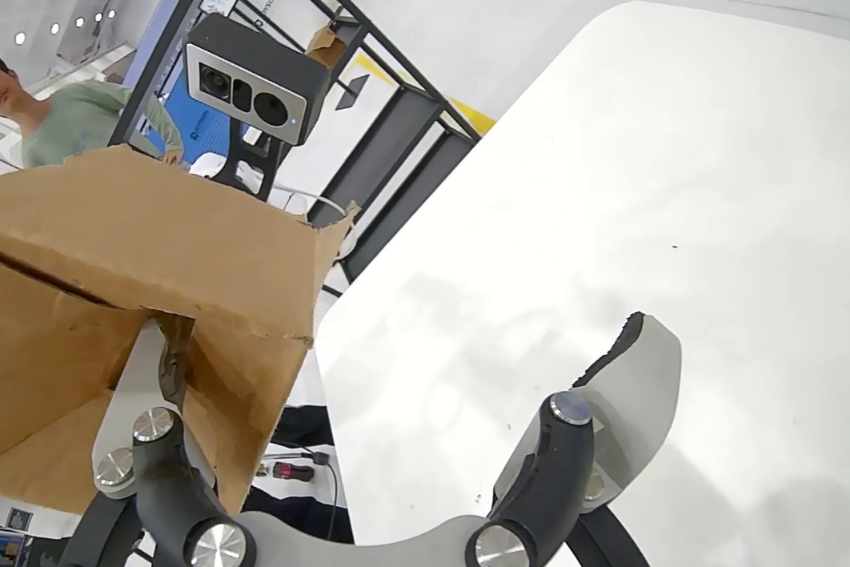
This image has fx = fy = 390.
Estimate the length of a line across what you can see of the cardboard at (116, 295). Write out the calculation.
Actual span ≈ 12.2 cm
Opposite edges: (55, 507), (155, 162)
Apparent span = sqrt((155 - 55)^2 + (507 - 162)^2) = 359 px
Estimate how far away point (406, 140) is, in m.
1.215
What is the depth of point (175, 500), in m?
0.072
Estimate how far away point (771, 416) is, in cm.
20.1
